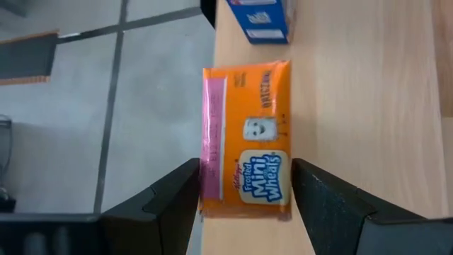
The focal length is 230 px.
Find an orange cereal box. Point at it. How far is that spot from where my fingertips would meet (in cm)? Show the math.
Where the fingertips would meet: at (249, 169), depth ≈ 11.0 cm
Orange cereal box: at (245, 149), depth ≈ 9.5 cm
Forward = object depth − fingertip depth = 9.5 − 11.0 = -1.5 cm
Right of the fingertips ≈ -0.3 cm
Down from the fingertips ≈ -1.1 cm
Total distance = √(forward² + right² + down²) = √((-1.5)² + (-0.3)² + (-1.1)²) = 1.9 cm
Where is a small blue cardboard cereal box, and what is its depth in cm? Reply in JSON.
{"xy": [265, 16], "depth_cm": 18.7}
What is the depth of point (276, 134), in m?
0.092
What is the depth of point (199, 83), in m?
1.445
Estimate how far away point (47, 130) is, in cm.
195.6
